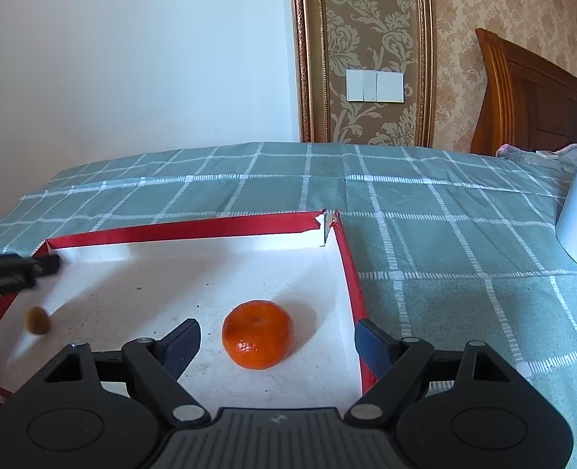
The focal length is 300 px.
Question: What's the distance from my viewpoint to the surface at column 82, row 142? Measure in metres.
Answer: 0.73

Question: Estimate depth: the surface at column 158, row 41. Measure in metres.
Answer: 0.64

Question: distance from camera to the surface at column 248, row 146? Measure in metres.
Answer: 0.56

Question: quick check: the surface at column 280, row 176 or the surface at column 364, row 462 closer to cam?
Answer: surface at column 364, row 462

Question: Could you tell me how far apart the surface at column 82, row 142 and the surface at column 158, row 41 really are? Measure in metres.
Answer: 0.37

Question: Estimate depth: the surface at column 392, row 187. Measure in metres.
Answer: 0.39

Question: What distance is the surface at column 50, row 207 from the camera at? Measure in metres.
Answer: 0.42

Question: Using depth, how far is the surface at column 280, row 176 from the surface at column 50, row 207? Measure in metres.
Answer: 0.42

